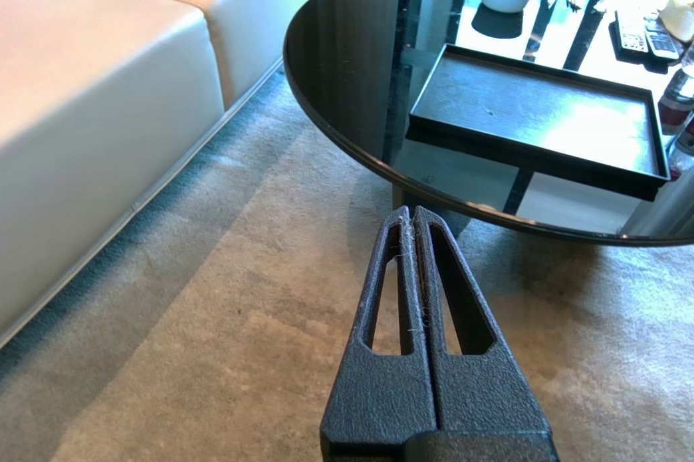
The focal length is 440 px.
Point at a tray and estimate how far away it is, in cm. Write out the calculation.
Pixel: (556, 121)
Edge pixels: (423, 87), (662, 148)
Apparent size = √((662 - 423)² + (148 - 87)²) = 247 px
Real size ≈ 36.3 cm
Distance from the camera = focal length · real size / apparent size = 440 · 36.3 / 247 = 64.7 cm
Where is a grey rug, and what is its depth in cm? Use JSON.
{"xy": [169, 369], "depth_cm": 82.7}
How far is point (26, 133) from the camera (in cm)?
62.7
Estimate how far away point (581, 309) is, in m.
0.965
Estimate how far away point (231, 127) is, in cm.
131.4
